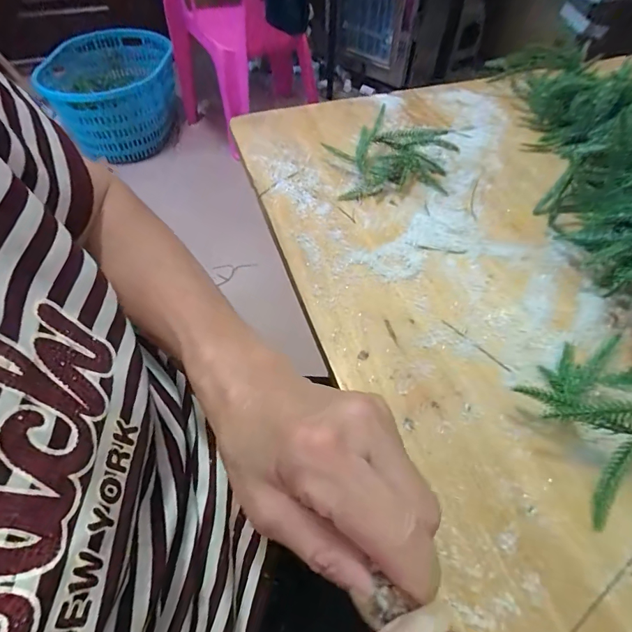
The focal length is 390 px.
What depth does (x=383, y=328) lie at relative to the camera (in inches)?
12.79

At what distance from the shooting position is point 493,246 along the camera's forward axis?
1.254 feet

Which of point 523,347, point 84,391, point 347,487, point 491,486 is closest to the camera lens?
point 347,487

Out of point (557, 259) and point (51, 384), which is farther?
point (557, 259)

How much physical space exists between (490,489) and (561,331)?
15.0 centimetres

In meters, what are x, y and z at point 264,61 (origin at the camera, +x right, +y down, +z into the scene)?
(-0.286, -1.402, 2.133)

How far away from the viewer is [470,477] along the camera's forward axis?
0.835 feet

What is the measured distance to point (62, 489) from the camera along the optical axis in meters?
0.17

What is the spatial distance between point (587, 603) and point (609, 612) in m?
0.01

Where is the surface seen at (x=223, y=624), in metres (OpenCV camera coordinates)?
(-0.063, 0.211, 0.265)

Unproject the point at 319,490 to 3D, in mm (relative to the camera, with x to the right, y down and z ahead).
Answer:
(1, 63, 140)

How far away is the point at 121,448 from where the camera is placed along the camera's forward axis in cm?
20.6

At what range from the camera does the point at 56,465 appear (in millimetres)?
173

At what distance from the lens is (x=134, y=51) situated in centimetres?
181.1

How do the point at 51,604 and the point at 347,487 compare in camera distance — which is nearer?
the point at 347,487

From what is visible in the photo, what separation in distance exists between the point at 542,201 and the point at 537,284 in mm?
119

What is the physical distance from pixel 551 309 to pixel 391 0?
1963mm

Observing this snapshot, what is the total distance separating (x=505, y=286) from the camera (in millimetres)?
352

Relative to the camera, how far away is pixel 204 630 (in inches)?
9.97

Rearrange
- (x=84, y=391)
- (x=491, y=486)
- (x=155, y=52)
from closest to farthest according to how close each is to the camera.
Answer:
1. (x=84, y=391)
2. (x=491, y=486)
3. (x=155, y=52)

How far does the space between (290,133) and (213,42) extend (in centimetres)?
131.2

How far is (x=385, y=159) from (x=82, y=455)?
379 millimetres

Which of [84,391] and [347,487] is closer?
[347,487]
